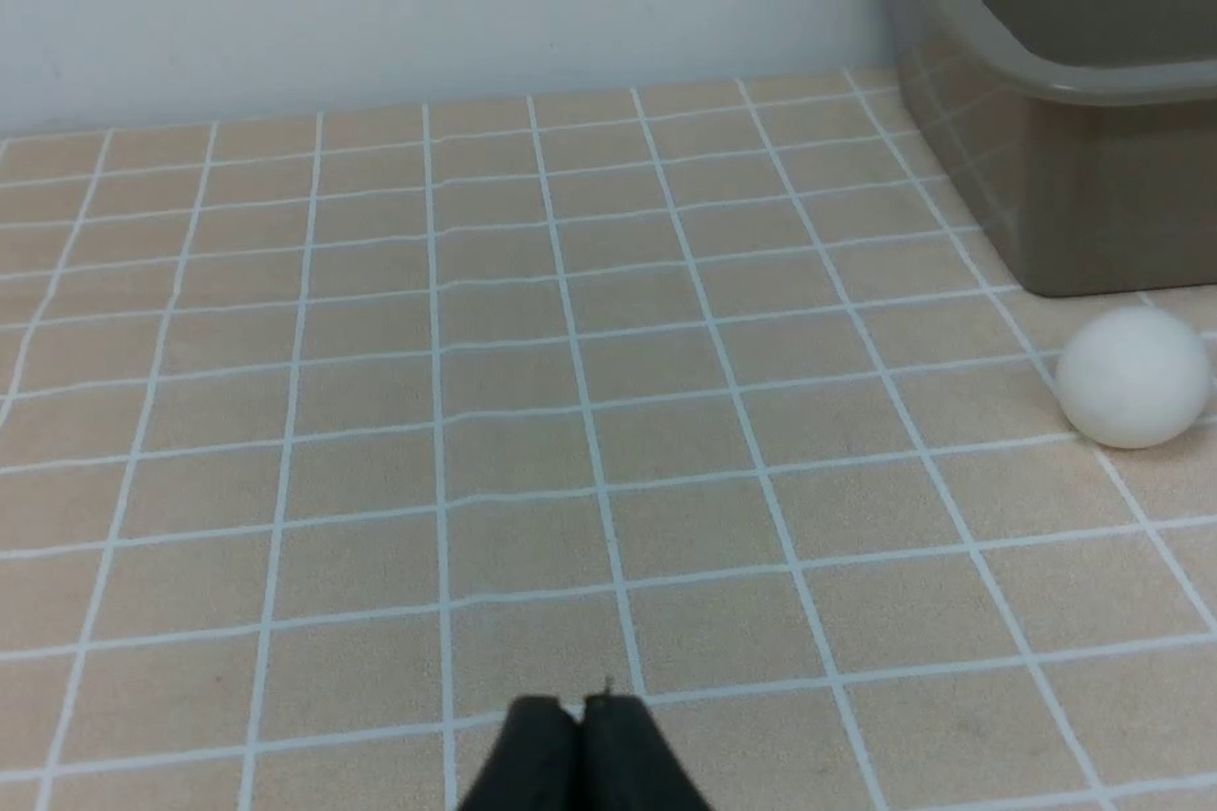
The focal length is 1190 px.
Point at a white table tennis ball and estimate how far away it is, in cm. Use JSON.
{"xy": [1137, 360], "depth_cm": 32.5}
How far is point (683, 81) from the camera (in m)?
0.558
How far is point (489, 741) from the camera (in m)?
0.285
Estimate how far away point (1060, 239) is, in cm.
38.0
